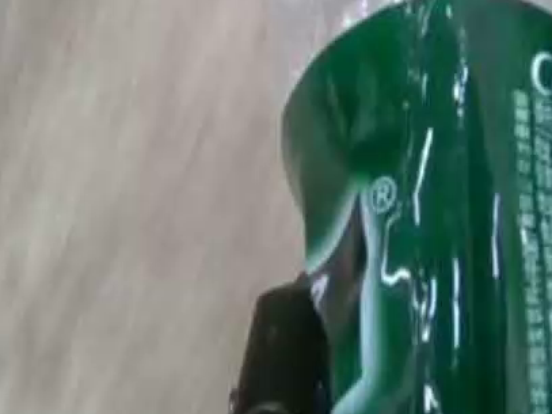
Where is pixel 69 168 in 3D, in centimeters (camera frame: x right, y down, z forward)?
(-6.5, -0.8, 22.3)

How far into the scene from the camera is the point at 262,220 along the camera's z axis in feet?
0.660

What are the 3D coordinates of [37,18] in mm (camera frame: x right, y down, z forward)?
(-82, -49, 247)

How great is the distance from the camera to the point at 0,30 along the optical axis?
0.249 metres

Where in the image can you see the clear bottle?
(444, 348)

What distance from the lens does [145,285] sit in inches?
7.96

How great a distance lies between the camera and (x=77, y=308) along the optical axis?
0.671 feet

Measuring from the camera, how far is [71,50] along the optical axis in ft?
0.784

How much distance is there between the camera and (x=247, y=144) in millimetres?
211

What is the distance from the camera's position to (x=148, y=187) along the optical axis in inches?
8.41

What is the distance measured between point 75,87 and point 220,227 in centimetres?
6.7

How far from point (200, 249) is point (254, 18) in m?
0.063

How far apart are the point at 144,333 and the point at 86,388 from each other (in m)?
0.020

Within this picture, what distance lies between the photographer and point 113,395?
19.3 centimetres

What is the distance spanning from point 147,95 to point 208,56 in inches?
0.87
